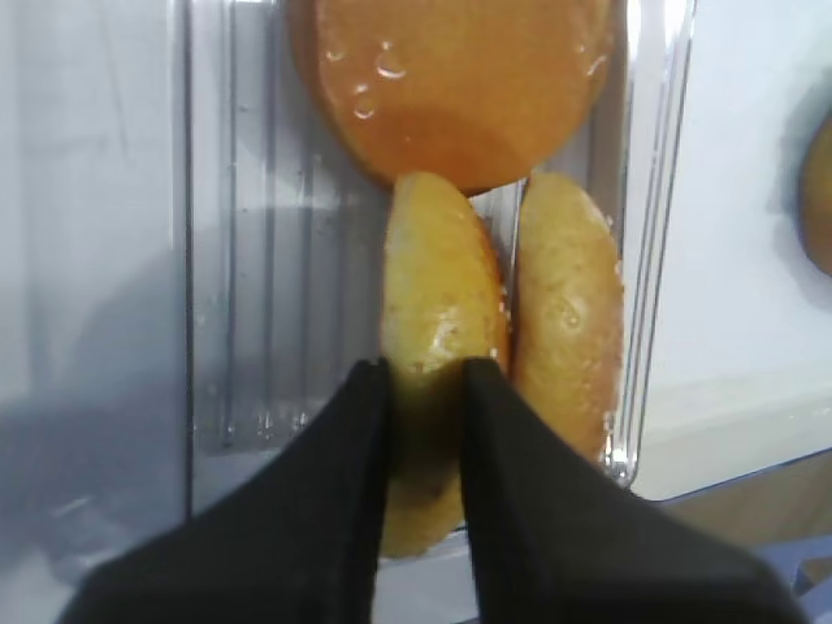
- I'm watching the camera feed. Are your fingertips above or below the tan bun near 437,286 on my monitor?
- below
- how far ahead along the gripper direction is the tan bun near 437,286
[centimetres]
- 1.1 cm
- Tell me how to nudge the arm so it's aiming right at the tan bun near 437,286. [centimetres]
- right by 0.3 cm, up by 2.5 cm
